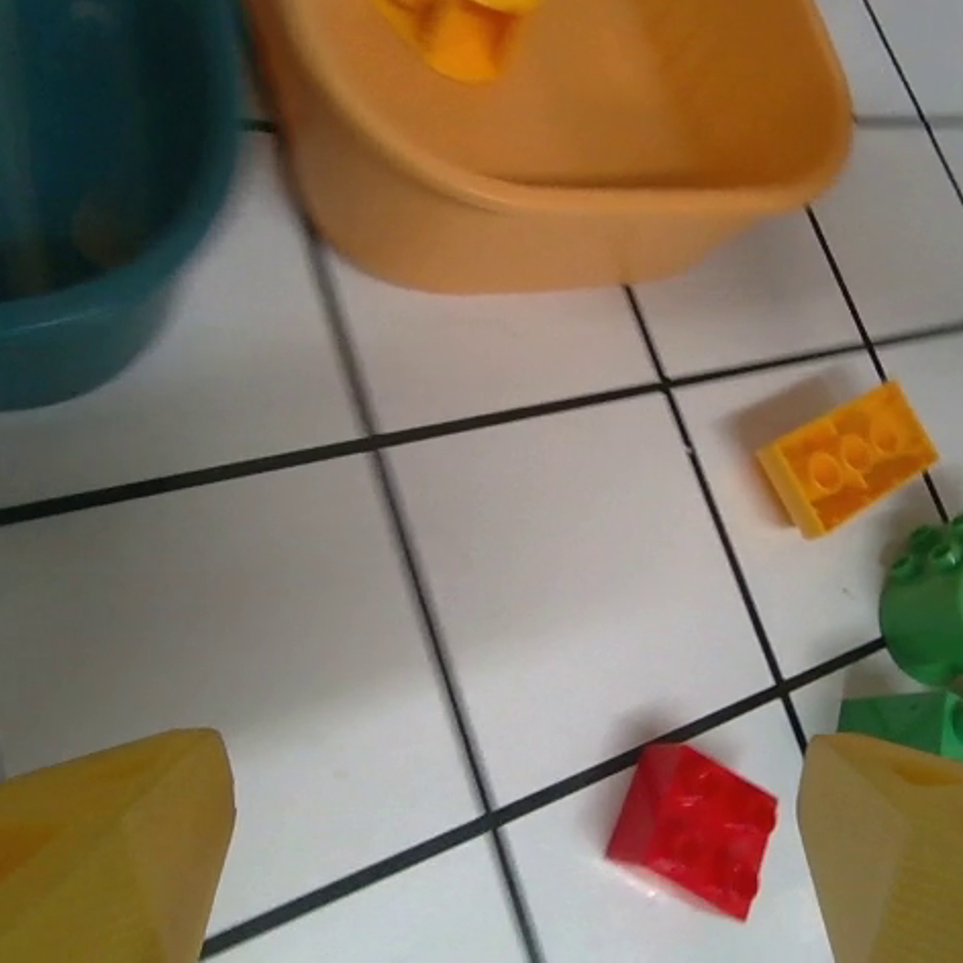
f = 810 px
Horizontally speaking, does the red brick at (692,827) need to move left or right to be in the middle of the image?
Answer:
left
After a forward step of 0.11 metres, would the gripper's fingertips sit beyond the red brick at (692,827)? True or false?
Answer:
true
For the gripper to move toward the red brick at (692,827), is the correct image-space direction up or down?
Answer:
down
